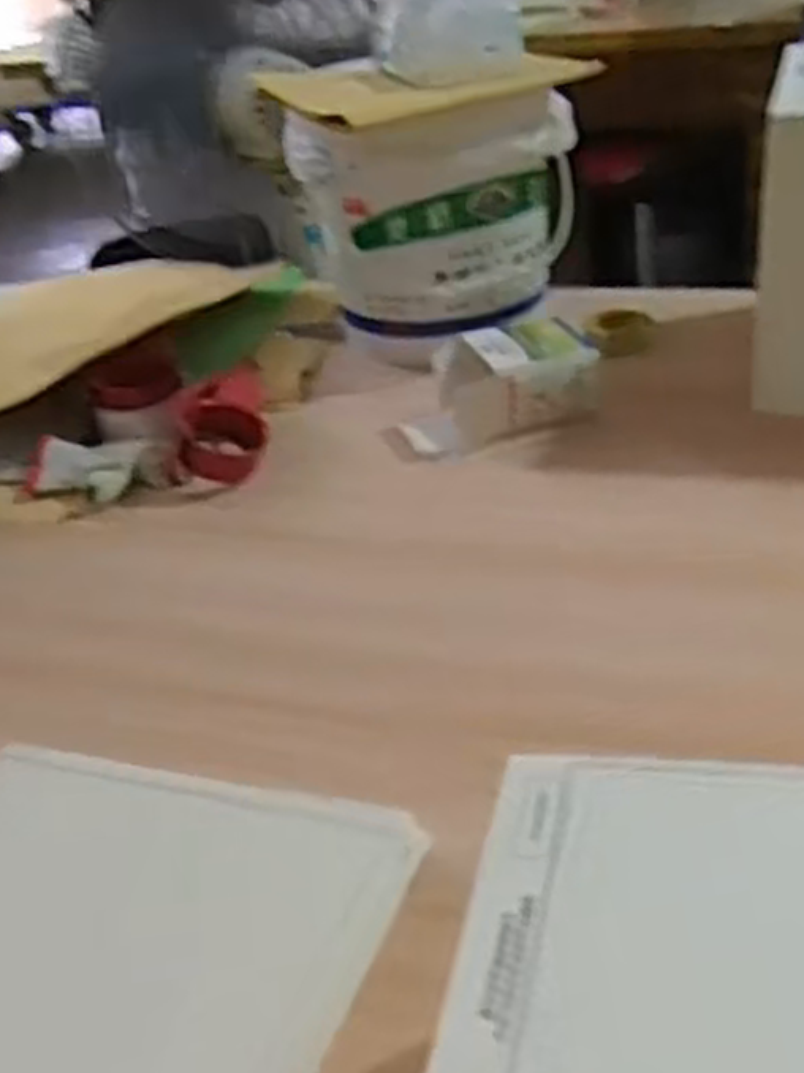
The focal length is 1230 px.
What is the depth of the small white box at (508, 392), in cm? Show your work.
Edges: (437, 401), (599, 352)
True span ≈ 14.3 cm
Span in pixels = √((599 − 437)² + (401 − 352)²) = 169 px
Distance from the camera = focal length × true span / span in pixels = 1230 × 14.3 / 169 = 104.1 cm
